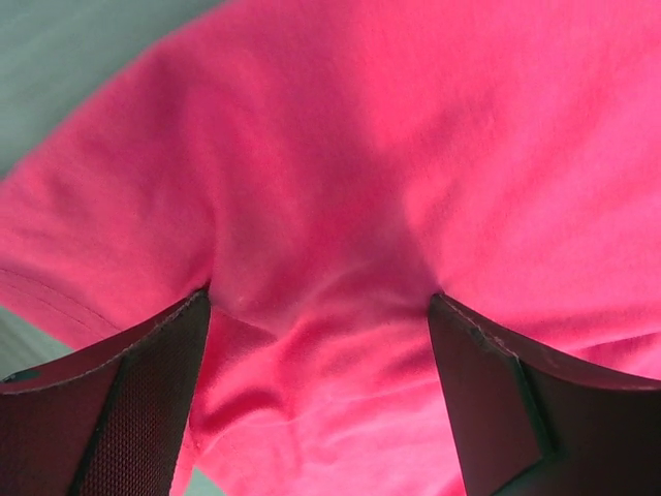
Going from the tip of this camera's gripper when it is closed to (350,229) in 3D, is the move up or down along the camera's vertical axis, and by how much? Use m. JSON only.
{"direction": "up", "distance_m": 0.025}

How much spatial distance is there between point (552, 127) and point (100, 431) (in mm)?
137

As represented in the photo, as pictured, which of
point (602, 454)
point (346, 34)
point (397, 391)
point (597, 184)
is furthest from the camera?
point (397, 391)

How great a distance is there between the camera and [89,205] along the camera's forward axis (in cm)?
12.9

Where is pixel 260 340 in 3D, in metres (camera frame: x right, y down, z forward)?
(-0.027, 0.034, 0.155)

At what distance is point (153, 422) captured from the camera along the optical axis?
0.324 feet

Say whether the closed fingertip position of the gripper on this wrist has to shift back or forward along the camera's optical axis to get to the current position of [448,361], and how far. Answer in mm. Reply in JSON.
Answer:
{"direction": "back", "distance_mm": 23}

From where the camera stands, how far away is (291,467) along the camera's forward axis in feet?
0.653

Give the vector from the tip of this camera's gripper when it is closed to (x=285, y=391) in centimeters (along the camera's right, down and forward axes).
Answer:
(-1.6, 4.0, 2.0)

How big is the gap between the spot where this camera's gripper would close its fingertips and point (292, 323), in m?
0.015

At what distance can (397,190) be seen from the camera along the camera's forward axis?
0.128 m

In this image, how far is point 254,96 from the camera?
4.59 inches

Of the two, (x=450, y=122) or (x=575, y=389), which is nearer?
(x=575, y=389)

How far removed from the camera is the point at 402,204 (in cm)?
13.0

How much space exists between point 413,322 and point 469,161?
0.063m

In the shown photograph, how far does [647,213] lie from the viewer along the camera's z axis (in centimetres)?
13.2

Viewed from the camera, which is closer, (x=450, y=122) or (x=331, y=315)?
(x=450, y=122)

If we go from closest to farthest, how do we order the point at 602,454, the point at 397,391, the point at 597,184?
the point at 602,454 < the point at 597,184 < the point at 397,391

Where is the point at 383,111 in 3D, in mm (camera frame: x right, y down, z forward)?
(15, -40, 118)

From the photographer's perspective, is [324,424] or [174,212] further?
[324,424]

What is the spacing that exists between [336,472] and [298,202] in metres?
0.146

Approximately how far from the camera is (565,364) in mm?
81

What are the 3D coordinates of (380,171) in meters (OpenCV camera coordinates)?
(0.015, -0.025, 0.126)

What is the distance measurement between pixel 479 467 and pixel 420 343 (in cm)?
5.9

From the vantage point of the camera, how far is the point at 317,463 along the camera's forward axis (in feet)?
0.649

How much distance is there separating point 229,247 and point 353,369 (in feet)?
0.225

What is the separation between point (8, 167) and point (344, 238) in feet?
0.366
